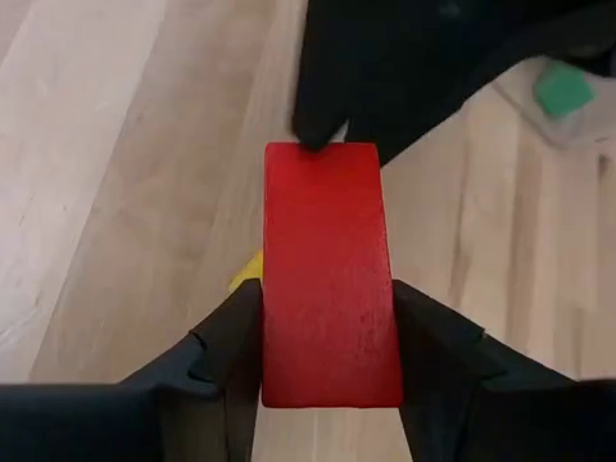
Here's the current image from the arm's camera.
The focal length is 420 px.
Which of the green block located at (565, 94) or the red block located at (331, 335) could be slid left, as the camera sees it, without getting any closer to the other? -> the red block
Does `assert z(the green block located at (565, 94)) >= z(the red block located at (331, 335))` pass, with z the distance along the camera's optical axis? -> yes
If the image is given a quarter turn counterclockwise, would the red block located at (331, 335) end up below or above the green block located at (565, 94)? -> below
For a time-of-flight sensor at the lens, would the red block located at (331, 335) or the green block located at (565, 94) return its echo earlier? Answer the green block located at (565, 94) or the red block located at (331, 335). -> the red block
